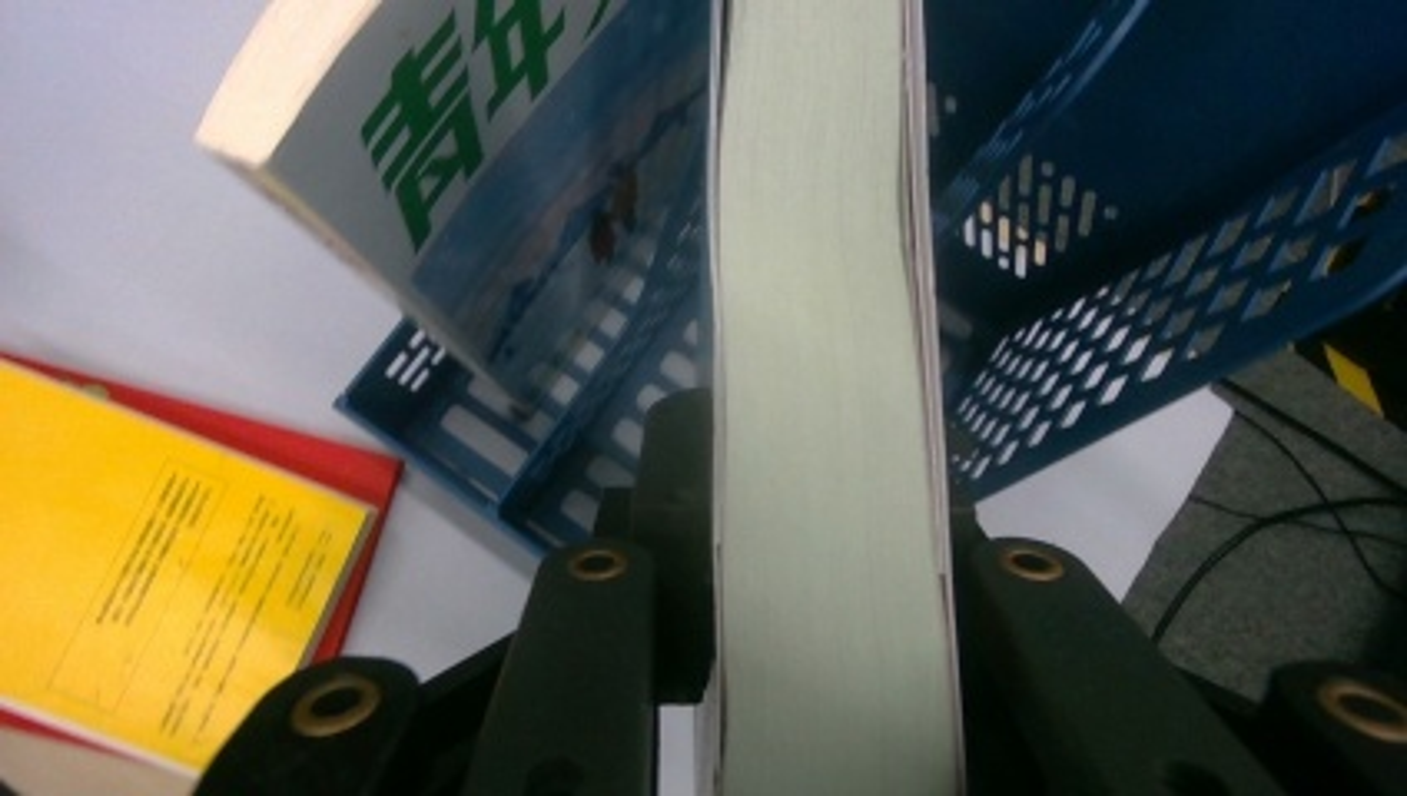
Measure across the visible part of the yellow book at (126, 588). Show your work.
Physical size ≈ 14.5 cm
Endpoints: (70, 727), (189, 435)
Size in the image = sqrt((189 - 70)^2 + (727 - 435)^2) = 315 px
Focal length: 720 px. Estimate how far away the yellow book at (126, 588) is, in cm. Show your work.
Distance = focal length * physical size / size in the image = 720 * 14.5 / 315 = 33.1 cm
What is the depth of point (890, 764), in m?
0.064
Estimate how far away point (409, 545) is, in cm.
38.9
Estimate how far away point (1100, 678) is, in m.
0.057
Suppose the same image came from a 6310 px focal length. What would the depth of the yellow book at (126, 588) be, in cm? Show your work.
Distance = focal length * physical size / size in the image = 6310 * 14.5 / 315 = 290.5 cm
